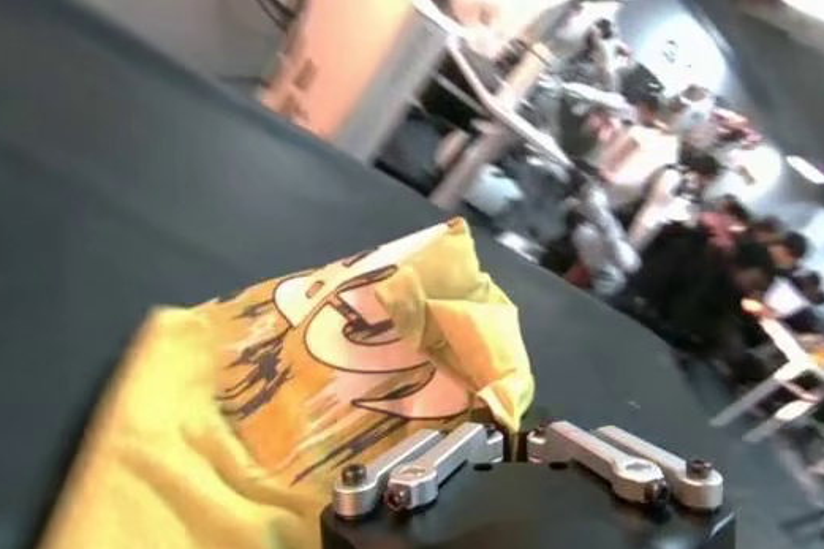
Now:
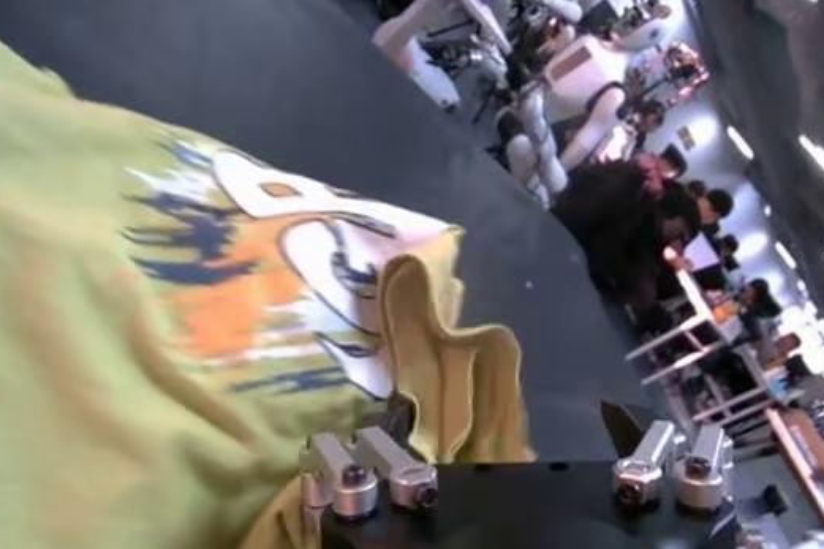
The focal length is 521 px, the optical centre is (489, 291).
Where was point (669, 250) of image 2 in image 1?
[748, 301]
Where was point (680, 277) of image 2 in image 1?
[765, 325]
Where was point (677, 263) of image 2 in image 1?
[759, 313]
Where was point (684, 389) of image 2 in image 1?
[792, 440]
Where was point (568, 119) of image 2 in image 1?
[628, 201]
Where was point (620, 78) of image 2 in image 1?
[673, 159]
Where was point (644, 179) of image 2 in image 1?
[709, 236]
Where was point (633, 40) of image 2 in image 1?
[679, 125]
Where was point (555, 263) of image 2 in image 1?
[646, 372]
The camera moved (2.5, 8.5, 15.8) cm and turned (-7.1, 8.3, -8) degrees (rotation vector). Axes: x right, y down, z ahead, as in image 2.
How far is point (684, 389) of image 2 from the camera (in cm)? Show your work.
Match in image 1: (792, 440)
Lens distortion: small
With the camera's turn undone = (792, 440) rotated by (7.1, -8.3, 8) degrees = (675, 397)
Disparity in x = 675 - 684 = -9 px, too small to triangulate
Depth by eye ≈ 441.8 cm
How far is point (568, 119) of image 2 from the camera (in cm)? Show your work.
Match in image 1: (628, 201)
Lens distortion: small
With the camera's turn undone = (628, 201) rotated by (7.1, -8.3, 8) degrees = (568, 152)
Disparity in y = 152 - 119 = 33 px
Pixels from centre = 152 - 291 = -139 px
Depth = (focal length · move down - pixels from centre · move ahead) / disparity = (521 · 8.5 - (-139) · 15.8) / 33 = (4428.5 - (-2196.2)) / 33 = 6624.7 / 33 = 200.7 cm
